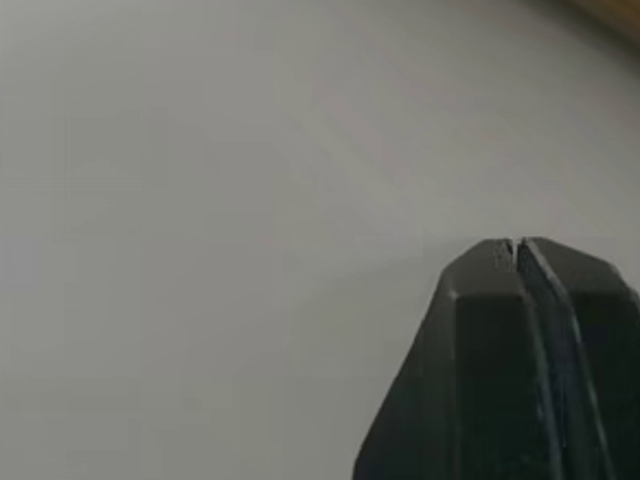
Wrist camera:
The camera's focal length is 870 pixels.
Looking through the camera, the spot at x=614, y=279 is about 8.1 centimeters away.
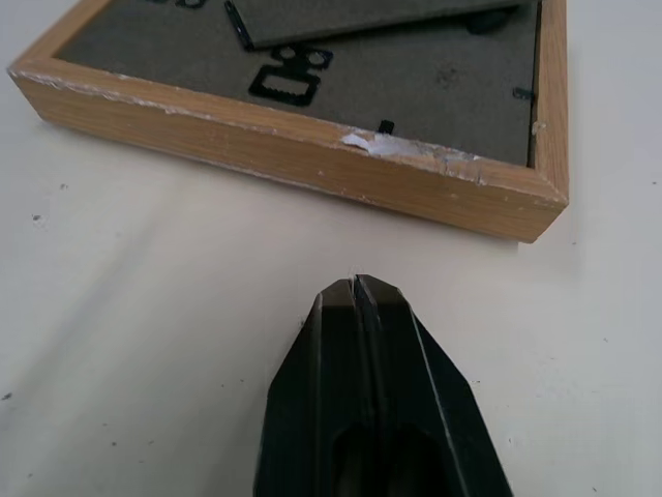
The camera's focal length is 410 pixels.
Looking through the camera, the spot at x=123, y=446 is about 8.9 centimeters away.
